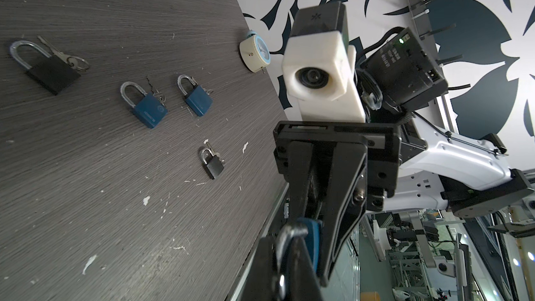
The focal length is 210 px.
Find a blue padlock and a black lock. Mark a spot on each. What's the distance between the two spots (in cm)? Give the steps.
Blue padlock: at (197, 99), depth ≈ 38.0 cm
Black lock: at (214, 166), depth ≈ 37.9 cm
Gap across the image ≈ 11.4 cm
Depth gap = 38.0 − 37.9 = 0.1 cm
Total distance = √(gap across the image² + depth gap²) = √(11.4² + 0.1²) = 11.4 cm
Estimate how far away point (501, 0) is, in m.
0.516
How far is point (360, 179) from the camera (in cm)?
15.5
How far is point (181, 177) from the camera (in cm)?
32.5
